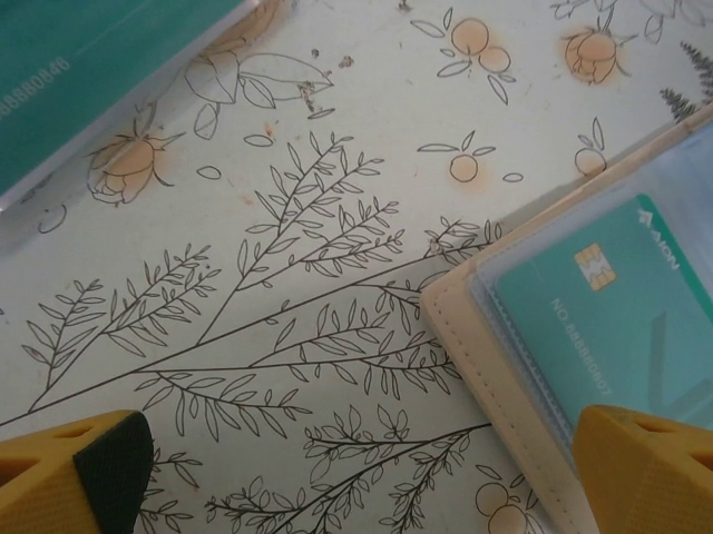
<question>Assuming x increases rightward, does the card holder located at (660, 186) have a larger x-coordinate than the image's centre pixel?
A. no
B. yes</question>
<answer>B</answer>
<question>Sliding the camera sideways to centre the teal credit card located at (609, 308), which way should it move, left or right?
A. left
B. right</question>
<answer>B</answer>
